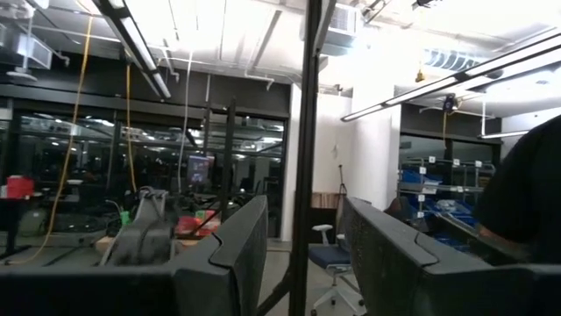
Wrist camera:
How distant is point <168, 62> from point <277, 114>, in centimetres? 200 cm
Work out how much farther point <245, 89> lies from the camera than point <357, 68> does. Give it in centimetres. 82 cm
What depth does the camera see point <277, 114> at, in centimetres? 517 cm
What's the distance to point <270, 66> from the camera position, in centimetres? 455 cm
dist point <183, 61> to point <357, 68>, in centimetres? 274 cm
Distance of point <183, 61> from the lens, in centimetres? 455 cm
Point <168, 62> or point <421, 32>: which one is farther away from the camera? point <168, 62>
